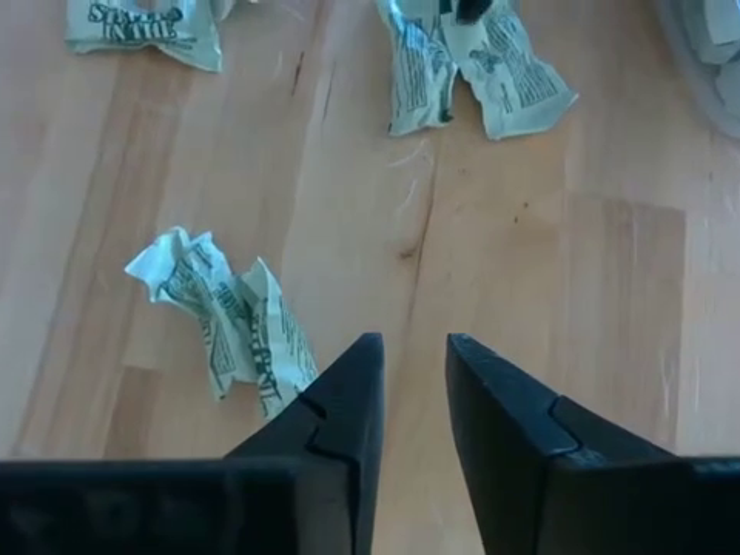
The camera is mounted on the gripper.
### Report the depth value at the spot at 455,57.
The depth is 17.3 centimeters.

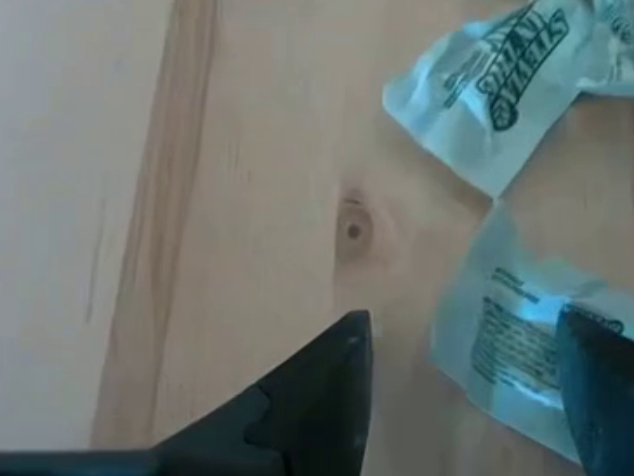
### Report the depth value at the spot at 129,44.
The depth is 14.0 centimeters.

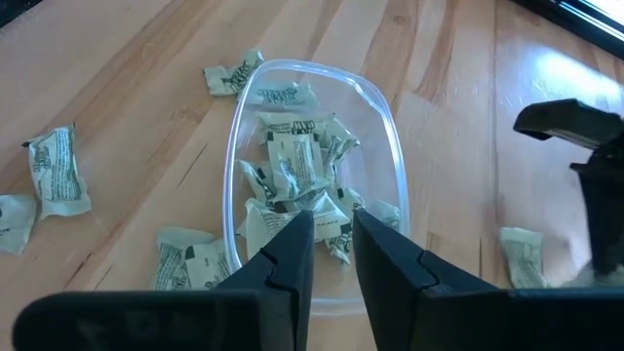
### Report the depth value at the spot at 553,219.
The depth is 27.2 centimeters.

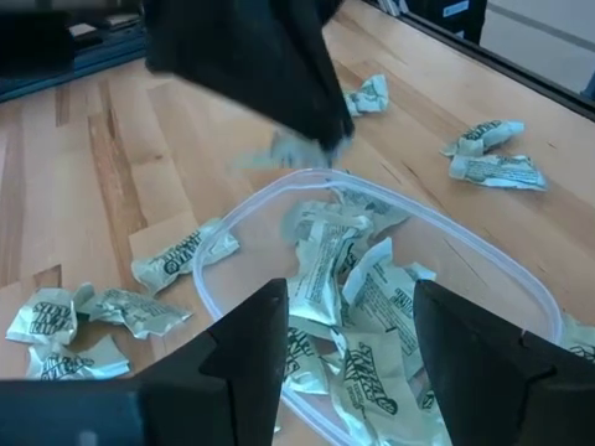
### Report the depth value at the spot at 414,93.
The depth is 32.3 centimeters.

